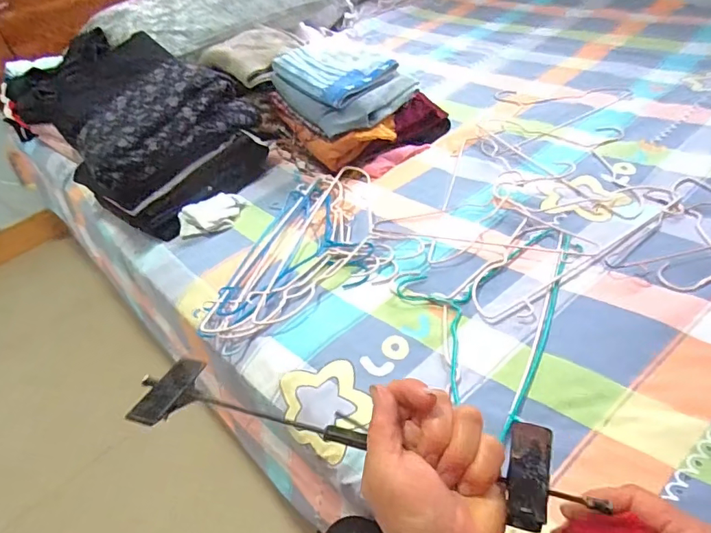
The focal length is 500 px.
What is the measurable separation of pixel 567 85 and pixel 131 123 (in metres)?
1.060

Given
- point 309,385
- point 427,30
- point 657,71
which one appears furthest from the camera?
point 427,30

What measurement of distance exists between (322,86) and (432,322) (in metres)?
0.620

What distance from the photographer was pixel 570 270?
78.5 centimetres

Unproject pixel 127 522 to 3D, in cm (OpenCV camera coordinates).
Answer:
(-48.8, 54.7, 106.5)

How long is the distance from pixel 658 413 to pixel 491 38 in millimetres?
1445

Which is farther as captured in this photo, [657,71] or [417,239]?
[657,71]

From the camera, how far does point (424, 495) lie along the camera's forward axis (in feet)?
0.901

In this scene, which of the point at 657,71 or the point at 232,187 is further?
the point at 657,71

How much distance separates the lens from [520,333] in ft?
2.342

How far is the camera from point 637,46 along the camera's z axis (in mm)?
1506

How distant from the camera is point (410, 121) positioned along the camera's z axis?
114.2 cm

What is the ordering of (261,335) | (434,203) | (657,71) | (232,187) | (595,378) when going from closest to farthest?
(595,378) → (261,335) → (434,203) → (232,187) → (657,71)

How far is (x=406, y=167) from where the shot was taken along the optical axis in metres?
1.104

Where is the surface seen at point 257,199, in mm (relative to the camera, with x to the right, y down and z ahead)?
(-222, -151, 1120)

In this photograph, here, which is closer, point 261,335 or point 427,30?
point 261,335

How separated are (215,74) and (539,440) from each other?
1015 millimetres

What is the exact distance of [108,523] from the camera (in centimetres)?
107.0

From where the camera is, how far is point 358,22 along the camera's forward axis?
196.8 cm

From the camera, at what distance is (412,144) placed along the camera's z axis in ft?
3.815

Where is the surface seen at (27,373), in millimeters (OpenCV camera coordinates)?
(-1072, 351, 1628)

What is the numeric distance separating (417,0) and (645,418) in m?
2.020

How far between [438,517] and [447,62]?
60.92 inches
